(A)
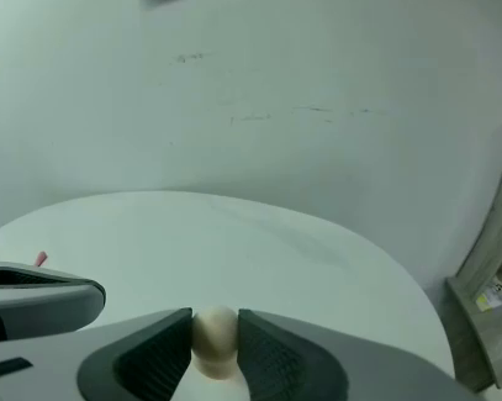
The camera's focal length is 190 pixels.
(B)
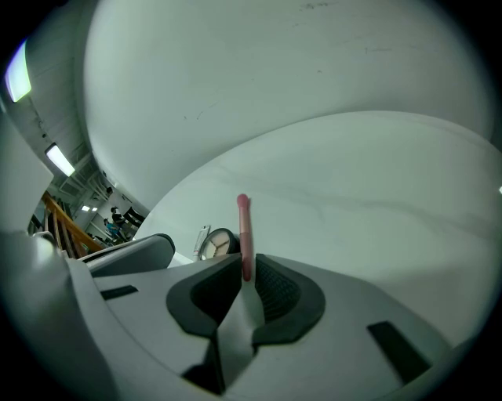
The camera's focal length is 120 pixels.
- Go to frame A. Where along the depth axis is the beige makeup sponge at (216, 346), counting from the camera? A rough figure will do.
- It's 9 cm away.
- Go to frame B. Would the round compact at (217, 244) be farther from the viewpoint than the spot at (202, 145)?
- nope
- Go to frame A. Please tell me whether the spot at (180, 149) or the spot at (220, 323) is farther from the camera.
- The more distant is the spot at (180, 149).
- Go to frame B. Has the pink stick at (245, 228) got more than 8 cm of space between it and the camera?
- yep
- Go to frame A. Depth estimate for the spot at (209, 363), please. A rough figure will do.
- Looks like 9 cm.
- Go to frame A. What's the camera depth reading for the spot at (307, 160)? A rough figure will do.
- 43 cm from the camera.
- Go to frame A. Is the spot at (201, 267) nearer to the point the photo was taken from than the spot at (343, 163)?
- yep
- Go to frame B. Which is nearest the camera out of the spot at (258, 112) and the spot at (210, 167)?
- Should be the spot at (258, 112).
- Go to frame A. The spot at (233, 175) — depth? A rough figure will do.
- Close to 46 cm.
